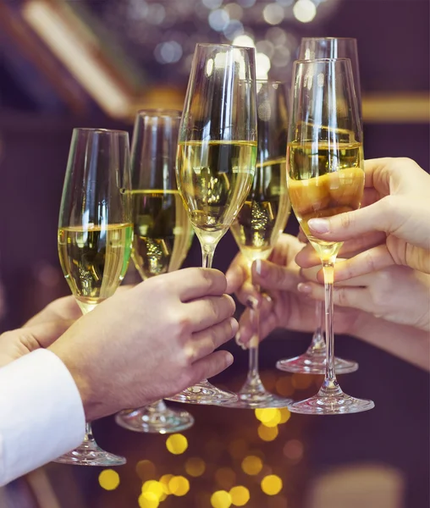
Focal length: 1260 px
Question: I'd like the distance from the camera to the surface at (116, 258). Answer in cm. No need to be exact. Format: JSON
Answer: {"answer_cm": 83}

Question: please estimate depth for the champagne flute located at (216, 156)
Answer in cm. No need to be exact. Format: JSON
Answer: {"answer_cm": 78}

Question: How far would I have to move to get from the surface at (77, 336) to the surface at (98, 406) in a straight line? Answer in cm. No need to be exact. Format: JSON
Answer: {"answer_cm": 4}

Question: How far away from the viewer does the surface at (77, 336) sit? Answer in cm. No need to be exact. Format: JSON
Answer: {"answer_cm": 75}

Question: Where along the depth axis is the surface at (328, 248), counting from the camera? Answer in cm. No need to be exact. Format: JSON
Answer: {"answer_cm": 84}

